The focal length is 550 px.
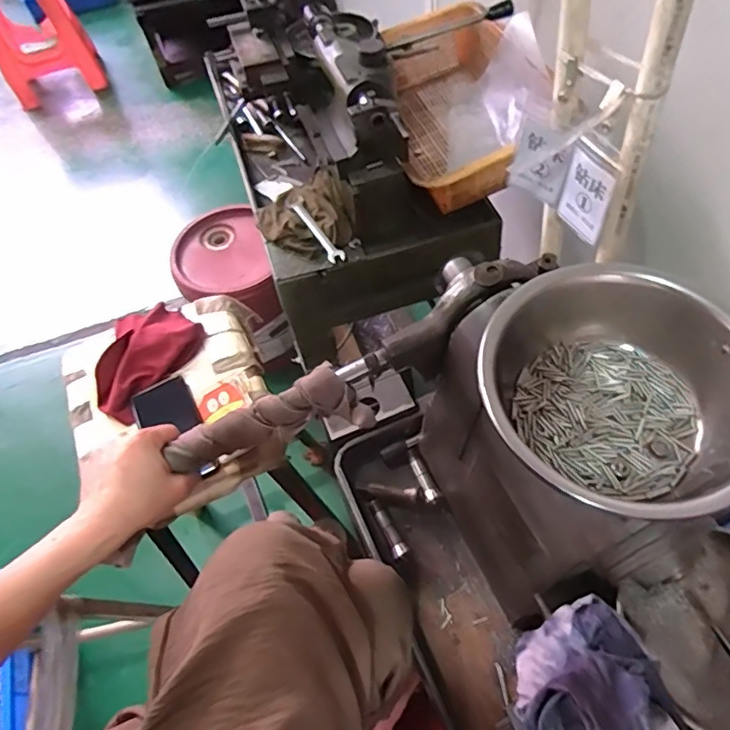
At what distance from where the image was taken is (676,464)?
35.9cm

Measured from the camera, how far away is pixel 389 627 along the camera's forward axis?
484 mm

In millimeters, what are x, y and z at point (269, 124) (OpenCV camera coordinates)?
(-189, -475, 1122)

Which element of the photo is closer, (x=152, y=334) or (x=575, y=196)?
(x=575, y=196)

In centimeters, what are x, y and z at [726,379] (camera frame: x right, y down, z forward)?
(24.6, 1.0, 36.1)

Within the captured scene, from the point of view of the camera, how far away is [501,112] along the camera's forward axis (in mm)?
970

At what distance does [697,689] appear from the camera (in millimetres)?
384

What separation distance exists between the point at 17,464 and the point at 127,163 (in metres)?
1.360

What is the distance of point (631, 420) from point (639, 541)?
0.268 ft

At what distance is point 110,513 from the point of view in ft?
1.412

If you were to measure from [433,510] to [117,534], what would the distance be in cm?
35.6

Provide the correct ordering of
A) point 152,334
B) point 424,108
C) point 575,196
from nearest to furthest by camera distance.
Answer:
1. point 575,196
2. point 152,334
3. point 424,108

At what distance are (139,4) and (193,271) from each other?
1.642m

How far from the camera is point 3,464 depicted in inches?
64.04

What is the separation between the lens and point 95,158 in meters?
2.443

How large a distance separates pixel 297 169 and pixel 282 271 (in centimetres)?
30.1

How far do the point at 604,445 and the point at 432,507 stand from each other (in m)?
0.323

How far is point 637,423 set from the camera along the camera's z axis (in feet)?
1.239

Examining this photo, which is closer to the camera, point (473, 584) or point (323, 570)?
point (323, 570)

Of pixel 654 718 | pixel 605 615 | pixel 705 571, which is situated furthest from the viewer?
pixel 705 571

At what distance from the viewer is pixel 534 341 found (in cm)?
39.9

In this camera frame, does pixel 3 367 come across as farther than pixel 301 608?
Yes

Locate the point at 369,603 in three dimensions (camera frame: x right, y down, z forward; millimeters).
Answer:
(4, 212, 488)
